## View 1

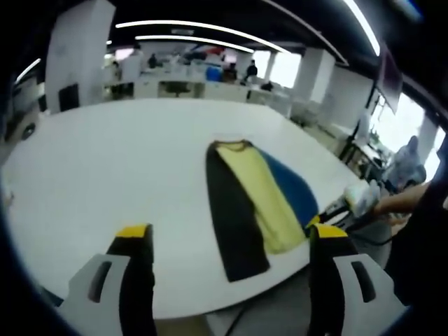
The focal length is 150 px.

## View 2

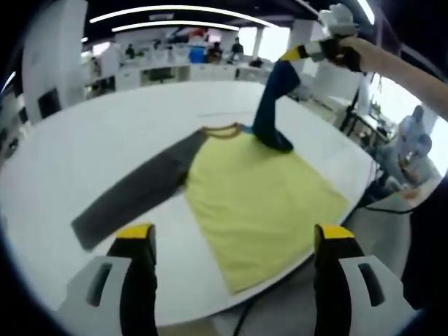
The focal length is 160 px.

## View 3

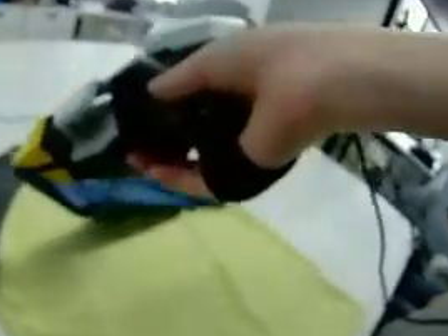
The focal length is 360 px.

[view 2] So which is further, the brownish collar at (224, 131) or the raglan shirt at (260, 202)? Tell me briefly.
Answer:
Probably the brownish collar.
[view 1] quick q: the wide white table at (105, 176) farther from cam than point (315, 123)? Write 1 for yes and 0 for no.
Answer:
0
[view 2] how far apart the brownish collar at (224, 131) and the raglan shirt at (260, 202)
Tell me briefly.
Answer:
Roughly 0.28 m in a straight line.
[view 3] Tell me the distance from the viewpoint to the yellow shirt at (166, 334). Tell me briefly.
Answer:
0.27 m, roughly.
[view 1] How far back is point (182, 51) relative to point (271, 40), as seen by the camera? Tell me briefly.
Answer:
It's 1.11 m deeper.
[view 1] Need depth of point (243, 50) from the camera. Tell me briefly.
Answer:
Depth: 6.20 m.
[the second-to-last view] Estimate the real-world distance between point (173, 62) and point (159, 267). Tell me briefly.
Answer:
My estimate is 2.58 m.
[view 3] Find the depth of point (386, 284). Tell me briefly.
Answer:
Looks like 0.51 m.
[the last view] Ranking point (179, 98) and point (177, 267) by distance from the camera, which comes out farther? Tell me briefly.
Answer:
My answer is point (177, 267).
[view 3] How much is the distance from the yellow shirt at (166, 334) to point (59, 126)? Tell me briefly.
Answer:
I get 0.19 m.
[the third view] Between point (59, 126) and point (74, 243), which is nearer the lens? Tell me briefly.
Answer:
Point (59, 126), it seems.
